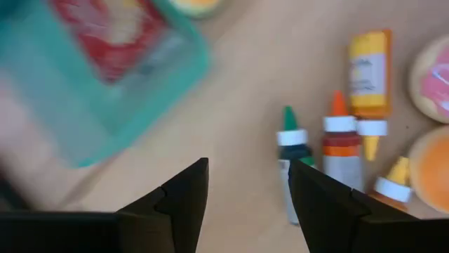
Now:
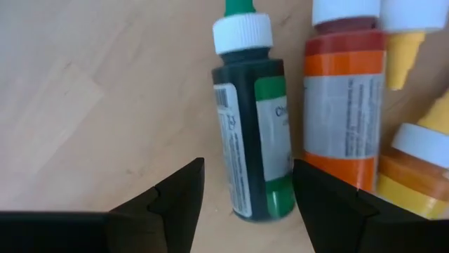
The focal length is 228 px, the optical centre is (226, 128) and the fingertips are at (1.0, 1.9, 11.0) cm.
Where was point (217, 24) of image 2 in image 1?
[279, 133]
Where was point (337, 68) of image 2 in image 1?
[337, 153]
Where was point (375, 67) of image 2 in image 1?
[356, 153]
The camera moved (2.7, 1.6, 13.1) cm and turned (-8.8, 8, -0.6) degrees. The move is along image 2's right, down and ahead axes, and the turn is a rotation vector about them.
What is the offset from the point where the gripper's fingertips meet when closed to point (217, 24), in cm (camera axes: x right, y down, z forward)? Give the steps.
In image 1: (279, 133)
Lens distortion: small
Corrected for the turn = (279, 133) rotated by (8.8, -8, 0.6) degrees = (247, 98)
Parallax in y = 98 - 24 = 74 px
Pixels from centre = 98 - 128 = -30 px
Depth = (focal length * move down - pixels from centre * move ahead) / parallax = (228 * 1.6 - (-30) * 13.1) / 74 = (364.8 - (-393)) / 74 = 757.8 / 74 = 10.2 cm
Right of the camera = (x - centre x) * depth / focal length = (217 - 226) * 10.2 / 228 = -0.4 cm
Down from the camera = (y - centre y) * depth / focal length = (24 - 128) * 10.2 / 228 = -4.7 cm
Offset = (right, down, depth) - fingertips = (-0.4, -4.7, 10.2) - (1.0, 1.9, 11.0) = (-1.4, -6.6, -0.8) cm
Is that point where the fingertips would close? no
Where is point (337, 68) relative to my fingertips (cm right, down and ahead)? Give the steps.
In image 1: (337, 153)
Lens distortion: small
Corrected for the turn = (337, 153) rotated by (8.8, -8, 0.6) degrees = (299, 118)
Parallax in y = 118 - 68 = 50 px
Pixels from centre = 118 - 128 = -10 px
Depth = (focal length * move down - pixels from centre * move ahead) / parallax = (228 * 1.6 - (-10) * 13.1) / 50 = (364.8 - (-131)) / 50 = 495.8 / 50 = 9.9 cm
Right of the camera = (x - centre x) * depth / focal length = (337 - 226) * 9.9 / 228 = 4.8 cm
Down from the camera = (y - centre y) * depth / focal length = (68 - 128) * 9.9 / 228 = -2.6 cm
Offset = (right, down, depth) - fingertips = (4.8, -2.6, 9.9) - (1.0, 1.9, 11.0) = (3.8, -4.5, -1.1) cm
Is that point where the fingertips would close? no
